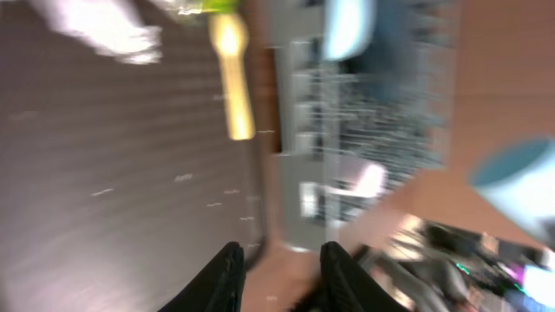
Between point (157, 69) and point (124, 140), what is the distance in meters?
0.08

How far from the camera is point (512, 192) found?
0.29 metres

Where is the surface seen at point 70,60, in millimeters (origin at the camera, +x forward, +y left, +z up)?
(237, 178, 82)

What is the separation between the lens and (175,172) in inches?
12.52

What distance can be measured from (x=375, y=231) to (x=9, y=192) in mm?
711

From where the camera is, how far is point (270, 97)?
40.6cm

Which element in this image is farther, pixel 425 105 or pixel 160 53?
pixel 425 105

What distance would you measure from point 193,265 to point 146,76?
0.753 ft

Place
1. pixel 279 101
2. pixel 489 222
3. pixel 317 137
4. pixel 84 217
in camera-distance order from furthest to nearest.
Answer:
1. pixel 489 222
2. pixel 279 101
3. pixel 317 137
4. pixel 84 217

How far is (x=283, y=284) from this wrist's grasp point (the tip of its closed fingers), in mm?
437

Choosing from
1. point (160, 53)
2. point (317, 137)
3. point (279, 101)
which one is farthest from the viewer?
point (279, 101)

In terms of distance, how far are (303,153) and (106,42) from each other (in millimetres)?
255

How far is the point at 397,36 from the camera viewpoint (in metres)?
0.44

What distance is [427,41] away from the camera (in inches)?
25.42

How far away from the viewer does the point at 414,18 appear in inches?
19.72

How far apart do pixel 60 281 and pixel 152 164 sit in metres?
0.13

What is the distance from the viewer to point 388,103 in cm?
64.3

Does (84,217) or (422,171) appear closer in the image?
(84,217)

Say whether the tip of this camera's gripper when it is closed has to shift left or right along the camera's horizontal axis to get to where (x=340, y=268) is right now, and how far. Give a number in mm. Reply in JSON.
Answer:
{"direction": "right", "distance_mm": 17}

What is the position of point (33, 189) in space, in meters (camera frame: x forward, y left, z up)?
(0.231, 0.204, -0.027)

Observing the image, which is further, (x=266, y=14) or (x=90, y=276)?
(x=266, y=14)

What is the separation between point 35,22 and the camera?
0.22 meters

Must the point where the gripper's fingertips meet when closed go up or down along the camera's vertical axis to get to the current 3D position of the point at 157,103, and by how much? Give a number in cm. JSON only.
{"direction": "up", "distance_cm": 8.9}

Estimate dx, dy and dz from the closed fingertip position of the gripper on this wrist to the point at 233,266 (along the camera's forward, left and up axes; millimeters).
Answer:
(-16, 12, 3)

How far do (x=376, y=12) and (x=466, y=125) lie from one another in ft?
1.75

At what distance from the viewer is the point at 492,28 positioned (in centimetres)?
68.5

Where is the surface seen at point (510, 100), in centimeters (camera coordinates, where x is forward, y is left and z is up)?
(69.2, -57.4, 14.0)
